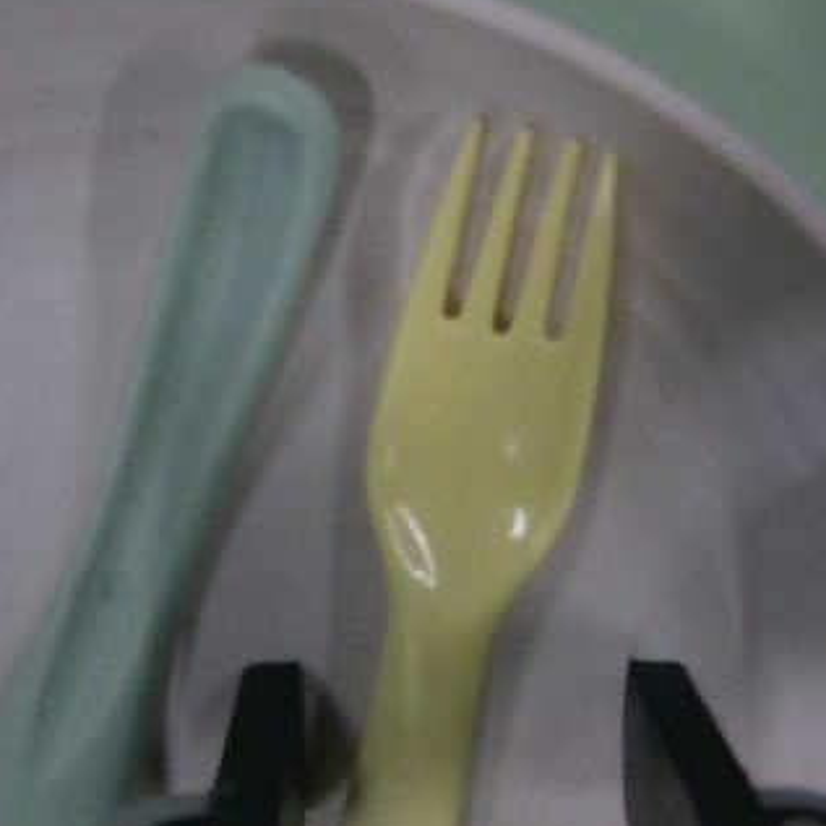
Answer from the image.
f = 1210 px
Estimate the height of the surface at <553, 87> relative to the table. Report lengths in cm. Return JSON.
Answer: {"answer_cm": 1.6}
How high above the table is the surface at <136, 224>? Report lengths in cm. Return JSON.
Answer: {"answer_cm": 0.0}
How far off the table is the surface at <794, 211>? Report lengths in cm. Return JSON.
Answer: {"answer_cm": 1.8}
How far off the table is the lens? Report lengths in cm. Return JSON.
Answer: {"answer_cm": 14.6}
